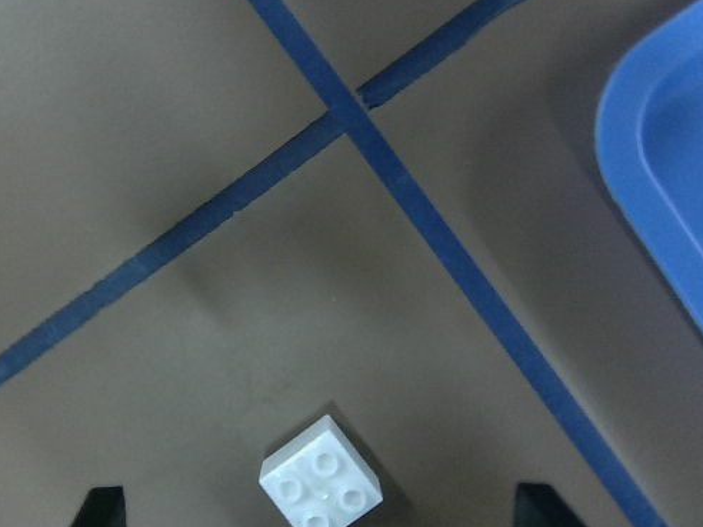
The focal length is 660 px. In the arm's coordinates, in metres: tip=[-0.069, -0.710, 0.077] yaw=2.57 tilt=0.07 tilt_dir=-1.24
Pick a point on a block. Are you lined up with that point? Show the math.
Block: at (322, 480)
Where the gripper would land: (318, 402)
Error right in the image ≈ 0.000 m
Error up in the image ≈ -0.025 m
Image right, in the arm's axes = (cos(yaw), sin(yaw)) = (cos(2.57), sin(2.57)) = (-0.841, 0.541)
Image up, in the arm's axes = (-sin(yaw), cos(yaw)) = (-0.541, -0.841)
Move = error right × image right + error up × image up = 0.000 × (-0.841, 0.541) + (-0.025) × (-0.541, -0.841) = (0.014, 0.021) m
Goal = tip + move = (-0.069, -0.710) + (0.014, 0.021) = (-0.055, -0.689) m
Length of the move = √(0.014² + 0.021²) = 0.025 m
Lined up (within 0.02 m)? 0.025 ≥ 0.02, so no
